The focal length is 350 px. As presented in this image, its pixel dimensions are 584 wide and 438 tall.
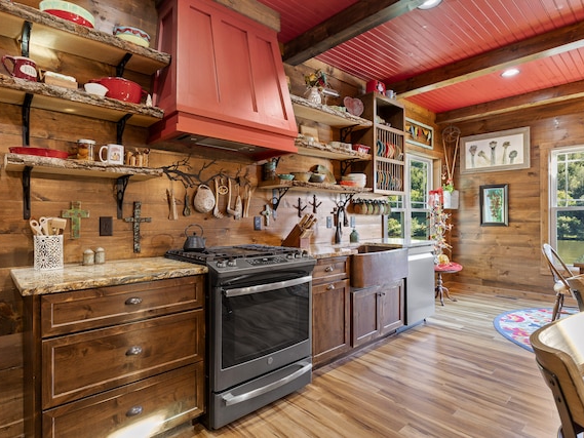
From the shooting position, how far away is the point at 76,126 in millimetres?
2041

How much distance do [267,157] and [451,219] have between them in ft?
13.7

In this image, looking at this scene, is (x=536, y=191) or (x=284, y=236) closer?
(x=284, y=236)

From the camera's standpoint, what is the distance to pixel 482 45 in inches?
134

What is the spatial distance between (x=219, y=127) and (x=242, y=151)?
21.1 inches

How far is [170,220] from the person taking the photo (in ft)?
7.97

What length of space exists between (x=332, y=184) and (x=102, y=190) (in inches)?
78.4

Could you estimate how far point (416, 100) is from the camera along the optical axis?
4946 mm

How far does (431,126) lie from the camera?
18.2 feet

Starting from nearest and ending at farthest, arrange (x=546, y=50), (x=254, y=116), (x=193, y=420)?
(x=193, y=420), (x=254, y=116), (x=546, y=50)

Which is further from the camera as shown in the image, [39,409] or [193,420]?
[193,420]

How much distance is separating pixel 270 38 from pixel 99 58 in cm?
126

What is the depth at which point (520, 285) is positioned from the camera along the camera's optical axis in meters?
5.14

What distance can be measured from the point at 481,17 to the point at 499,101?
2.43m

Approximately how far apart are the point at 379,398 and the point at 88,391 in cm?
173

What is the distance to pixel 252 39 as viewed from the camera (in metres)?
2.56

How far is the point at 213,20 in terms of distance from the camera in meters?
2.33

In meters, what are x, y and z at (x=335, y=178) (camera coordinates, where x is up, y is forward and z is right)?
(0.44, 3.78, 0.47)

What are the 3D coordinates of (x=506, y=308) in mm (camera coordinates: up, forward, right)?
(-1140, 4497, 2733)

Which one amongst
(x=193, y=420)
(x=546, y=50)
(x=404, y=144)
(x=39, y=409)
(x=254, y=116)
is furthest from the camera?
(x=404, y=144)

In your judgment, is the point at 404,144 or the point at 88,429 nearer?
the point at 88,429

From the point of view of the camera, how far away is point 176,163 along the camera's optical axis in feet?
8.08

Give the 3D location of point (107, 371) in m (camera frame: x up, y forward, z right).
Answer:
(-0.72, 1.59, -0.87)
